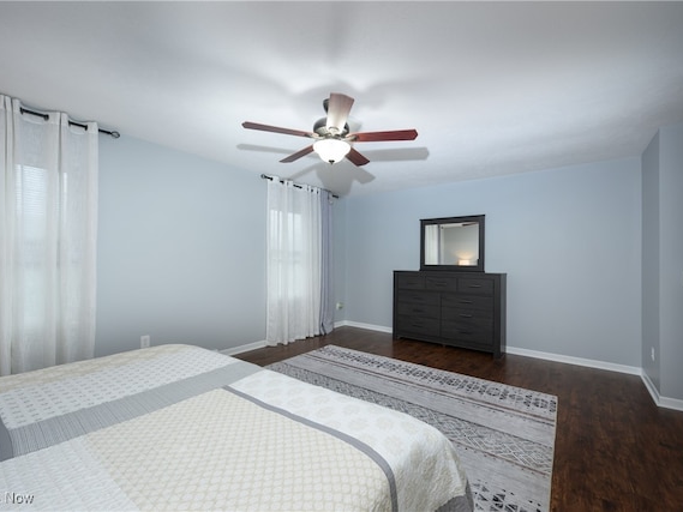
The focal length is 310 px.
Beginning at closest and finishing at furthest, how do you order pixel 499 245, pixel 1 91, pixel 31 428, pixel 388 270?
1. pixel 31 428
2. pixel 1 91
3. pixel 499 245
4. pixel 388 270

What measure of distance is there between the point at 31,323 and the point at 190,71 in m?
2.23

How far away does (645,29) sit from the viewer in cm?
147

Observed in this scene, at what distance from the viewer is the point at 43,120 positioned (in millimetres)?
2504

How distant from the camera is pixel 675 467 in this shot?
173 cm

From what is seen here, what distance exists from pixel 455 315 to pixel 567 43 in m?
3.10

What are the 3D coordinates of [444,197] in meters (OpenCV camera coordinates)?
(1.51, -0.85, 4.51)

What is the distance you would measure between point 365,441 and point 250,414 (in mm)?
482

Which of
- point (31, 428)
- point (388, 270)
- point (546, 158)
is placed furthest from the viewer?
point (388, 270)

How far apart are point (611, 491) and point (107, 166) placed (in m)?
4.21

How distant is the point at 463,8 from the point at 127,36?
5.44ft

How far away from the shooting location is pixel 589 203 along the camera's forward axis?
3.47 m

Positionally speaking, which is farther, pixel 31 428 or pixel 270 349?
pixel 270 349

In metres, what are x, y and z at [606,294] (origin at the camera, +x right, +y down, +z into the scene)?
(2.92, 0.42, 3.36)

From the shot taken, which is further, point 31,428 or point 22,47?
point 22,47

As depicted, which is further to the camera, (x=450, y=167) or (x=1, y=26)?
(x=450, y=167)

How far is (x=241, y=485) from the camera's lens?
2.79 feet

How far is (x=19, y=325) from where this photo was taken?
237 centimetres

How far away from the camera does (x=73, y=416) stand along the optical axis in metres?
1.24

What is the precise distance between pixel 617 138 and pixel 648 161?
47 cm

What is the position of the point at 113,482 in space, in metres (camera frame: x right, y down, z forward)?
(-0.61, 0.61, 0.87)

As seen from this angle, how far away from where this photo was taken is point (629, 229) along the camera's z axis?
3.24 metres

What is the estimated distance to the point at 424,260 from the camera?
15.3 feet
